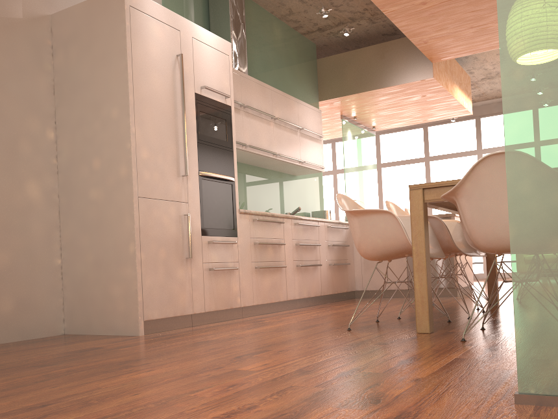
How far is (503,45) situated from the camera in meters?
1.56

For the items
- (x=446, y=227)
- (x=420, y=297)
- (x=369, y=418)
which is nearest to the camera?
(x=369, y=418)

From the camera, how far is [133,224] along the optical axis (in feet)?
12.2

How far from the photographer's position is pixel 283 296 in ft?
17.2

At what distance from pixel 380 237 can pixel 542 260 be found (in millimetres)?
1873

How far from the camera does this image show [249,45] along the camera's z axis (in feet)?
21.3

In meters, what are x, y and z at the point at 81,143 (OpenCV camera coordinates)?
(-1.36, -0.45, 4.02)

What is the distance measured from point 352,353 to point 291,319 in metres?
1.82

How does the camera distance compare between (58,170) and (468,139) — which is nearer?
(58,170)

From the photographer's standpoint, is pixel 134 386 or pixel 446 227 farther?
pixel 446 227

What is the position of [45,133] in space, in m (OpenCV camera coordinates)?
(-1.63, -0.52, 4.09)

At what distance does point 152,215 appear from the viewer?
3.87 meters

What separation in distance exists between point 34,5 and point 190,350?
9.11 feet

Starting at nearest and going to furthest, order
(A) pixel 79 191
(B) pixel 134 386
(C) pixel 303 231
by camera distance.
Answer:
(B) pixel 134 386
(A) pixel 79 191
(C) pixel 303 231

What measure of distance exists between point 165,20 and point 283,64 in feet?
10.0

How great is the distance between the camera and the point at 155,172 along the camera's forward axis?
12.9 feet

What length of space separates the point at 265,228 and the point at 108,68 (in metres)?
1.88

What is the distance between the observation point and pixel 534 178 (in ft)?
4.88

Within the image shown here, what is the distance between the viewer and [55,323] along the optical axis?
156 inches

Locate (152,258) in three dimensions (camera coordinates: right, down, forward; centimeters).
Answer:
(-85, 33, 382)

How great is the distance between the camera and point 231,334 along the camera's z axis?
3.45m

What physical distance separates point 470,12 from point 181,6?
2766mm

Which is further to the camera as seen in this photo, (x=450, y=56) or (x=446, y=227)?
(x=450, y=56)
